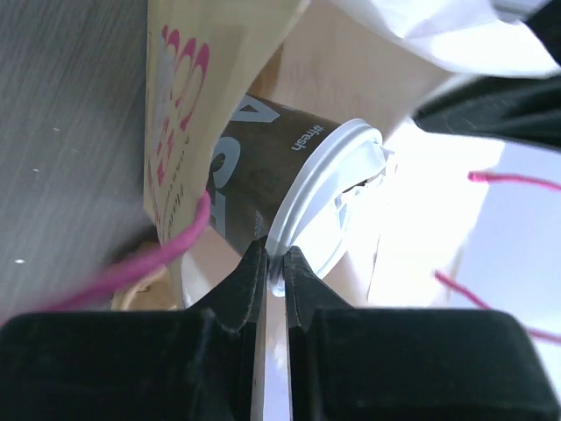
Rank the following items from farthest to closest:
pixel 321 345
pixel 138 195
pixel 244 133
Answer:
pixel 138 195 → pixel 244 133 → pixel 321 345

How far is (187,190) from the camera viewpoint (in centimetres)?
16.8

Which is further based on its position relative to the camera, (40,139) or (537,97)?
(40,139)

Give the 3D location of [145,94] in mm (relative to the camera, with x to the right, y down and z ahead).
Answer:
(-120, -102, 302)

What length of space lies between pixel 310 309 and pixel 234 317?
0.018 metres

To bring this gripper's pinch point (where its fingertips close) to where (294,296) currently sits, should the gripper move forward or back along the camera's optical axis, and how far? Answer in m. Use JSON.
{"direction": "back", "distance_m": 0.062}

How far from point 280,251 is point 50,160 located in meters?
0.228

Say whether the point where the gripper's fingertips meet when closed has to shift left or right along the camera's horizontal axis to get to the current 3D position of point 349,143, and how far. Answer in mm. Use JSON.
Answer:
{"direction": "right", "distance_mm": 29}

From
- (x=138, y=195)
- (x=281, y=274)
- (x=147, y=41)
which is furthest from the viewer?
(x=138, y=195)

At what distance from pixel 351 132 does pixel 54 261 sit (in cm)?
30.0

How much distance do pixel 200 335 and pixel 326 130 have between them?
111 millimetres

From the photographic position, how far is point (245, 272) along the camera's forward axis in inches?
4.13

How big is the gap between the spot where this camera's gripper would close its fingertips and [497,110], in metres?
0.123

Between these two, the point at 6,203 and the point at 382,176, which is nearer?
the point at 382,176

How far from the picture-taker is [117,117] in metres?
0.295

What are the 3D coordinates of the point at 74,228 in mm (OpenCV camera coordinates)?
(-188, 17, 309)

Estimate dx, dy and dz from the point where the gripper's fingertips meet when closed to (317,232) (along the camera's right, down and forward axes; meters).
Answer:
(0.018, -0.008, 0.001)

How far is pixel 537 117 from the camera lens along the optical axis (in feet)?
0.518

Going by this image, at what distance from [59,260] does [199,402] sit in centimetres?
33.1

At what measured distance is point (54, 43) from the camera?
23.0cm

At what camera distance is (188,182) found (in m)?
0.165

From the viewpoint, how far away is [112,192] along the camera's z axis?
1.074 feet

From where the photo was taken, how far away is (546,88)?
5.60 inches

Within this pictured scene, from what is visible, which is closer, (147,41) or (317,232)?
(317,232)

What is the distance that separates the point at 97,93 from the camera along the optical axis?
271 millimetres

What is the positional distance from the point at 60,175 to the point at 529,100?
31.6cm

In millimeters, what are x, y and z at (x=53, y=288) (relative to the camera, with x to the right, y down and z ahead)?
(-214, 73, 320)
